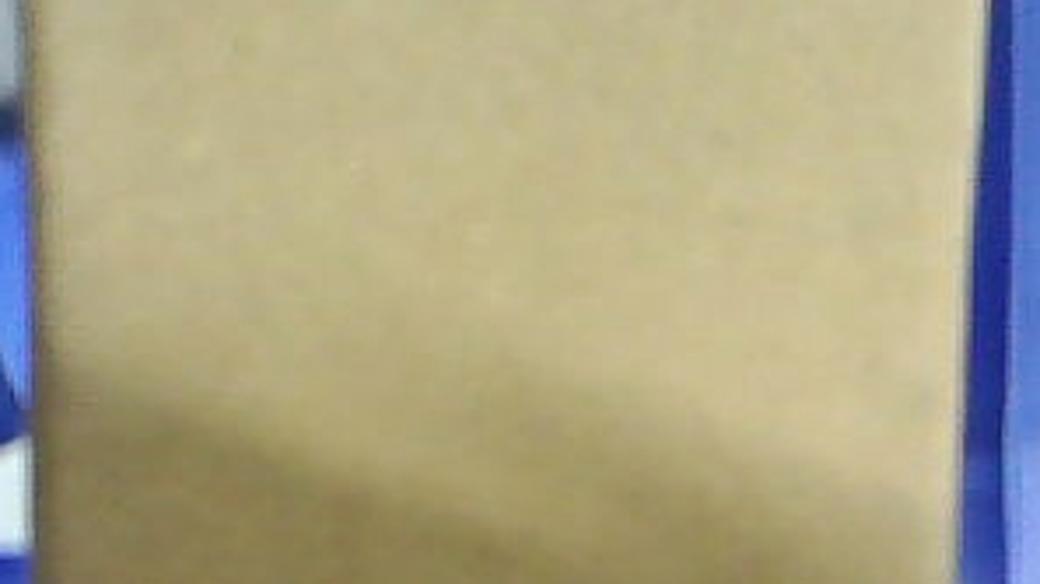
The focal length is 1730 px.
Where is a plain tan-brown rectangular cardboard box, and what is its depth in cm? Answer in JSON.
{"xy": [498, 582], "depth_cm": 9.1}
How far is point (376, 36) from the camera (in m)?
0.089
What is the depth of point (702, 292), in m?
0.090
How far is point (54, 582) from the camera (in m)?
0.092
